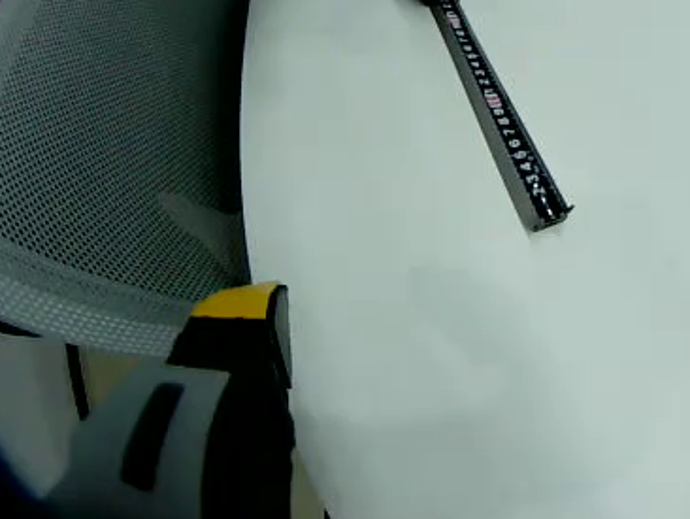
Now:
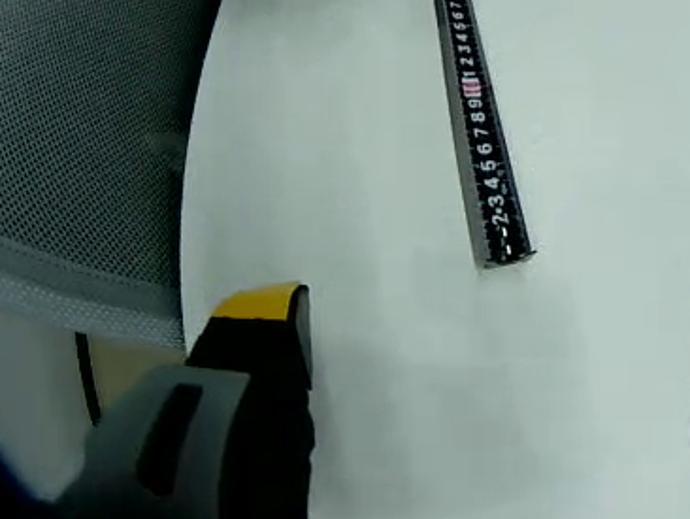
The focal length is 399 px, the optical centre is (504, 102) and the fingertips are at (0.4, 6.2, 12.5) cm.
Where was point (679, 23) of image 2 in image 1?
[639, 37]
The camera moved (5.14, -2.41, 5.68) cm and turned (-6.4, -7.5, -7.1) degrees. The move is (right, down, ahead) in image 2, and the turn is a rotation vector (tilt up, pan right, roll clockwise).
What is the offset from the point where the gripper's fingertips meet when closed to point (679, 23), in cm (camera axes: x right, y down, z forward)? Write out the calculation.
Same point in image 1: (639, 37)
Lens distortion: too large to triangulate
Depth by eye ≈ 29.4 cm
Right of the camera ≈ 14.1 cm
Down from the camera ≈ -6.3 cm
From the fingertips = (right, down, depth) - fingertips = (14.1, -6.3, 29.4) - (0.4, 6.2, 12.5) = (13.7, -12.5, 16.9) cm
Would the fingertips close on that exact spot? no
